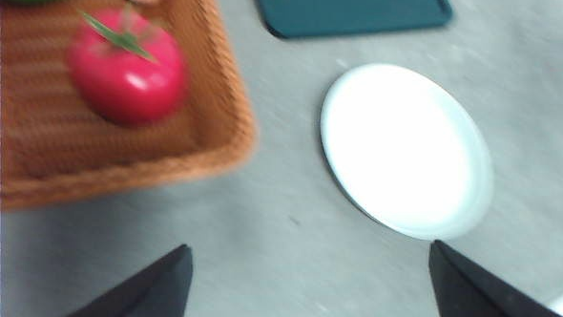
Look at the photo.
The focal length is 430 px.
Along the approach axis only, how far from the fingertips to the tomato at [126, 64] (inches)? 7.6 in
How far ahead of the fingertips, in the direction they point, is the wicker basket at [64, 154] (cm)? 20.1 cm
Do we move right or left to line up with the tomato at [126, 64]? left
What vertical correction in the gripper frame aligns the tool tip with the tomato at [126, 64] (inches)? 0.9 in up
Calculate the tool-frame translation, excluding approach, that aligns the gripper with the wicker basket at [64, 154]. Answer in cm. 18.8 cm left, 4.6 cm down
